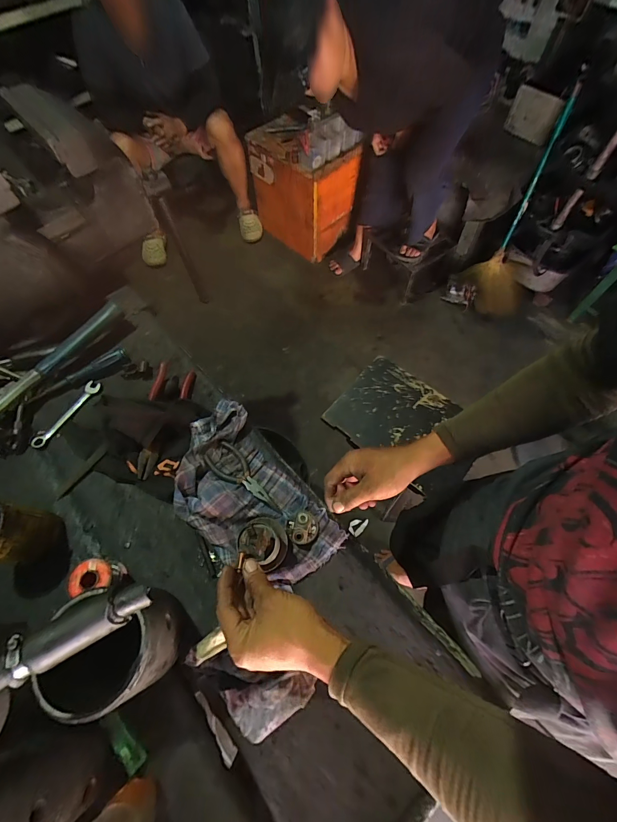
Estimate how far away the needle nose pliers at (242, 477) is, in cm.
54.1
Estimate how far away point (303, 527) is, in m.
0.487
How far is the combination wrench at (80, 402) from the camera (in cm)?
59.6
